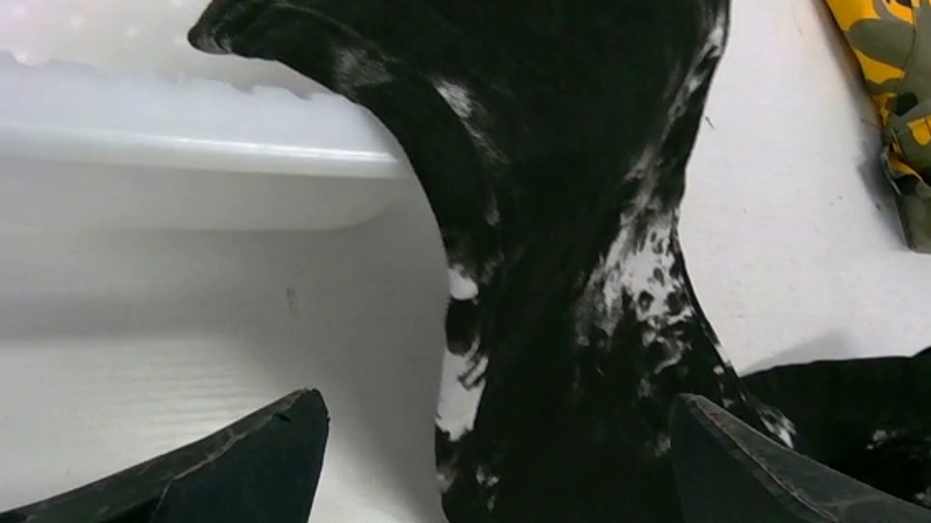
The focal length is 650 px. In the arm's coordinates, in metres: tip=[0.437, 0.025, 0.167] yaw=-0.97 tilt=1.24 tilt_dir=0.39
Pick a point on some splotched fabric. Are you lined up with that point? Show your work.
Splotched fabric: pixel (536, 63)
Going straight down, the gripper lands at: (320, 461)
Gap right in the image ≈ 0.006 m
Gap up in the image ≈ 0.093 m
Image right, in the arm's axes = (cos(yaw), sin(yaw)) = (cos(-0.97), sin(-0.97)) = (0.565, -0.825)
Image up, in the arm's axes = (-sin(yaw), cos(yaw)) = (0.825, 0.565)
Move = gap right * image right + gap up * image up = 0.006 * (0.565, -0.825) + 0.093 * (0.825, 0.565) = (0.080, 0.048) m
Target = tip + move = (0.437, 0.025) + (0.080, 0.048) = (0.517, 0.073) m
Distance to move = sqrt(0.080^2 + 0.048^2) = 0.093 m
Lined up (within 0.02 m)? 0.093 >= 0.02, so no
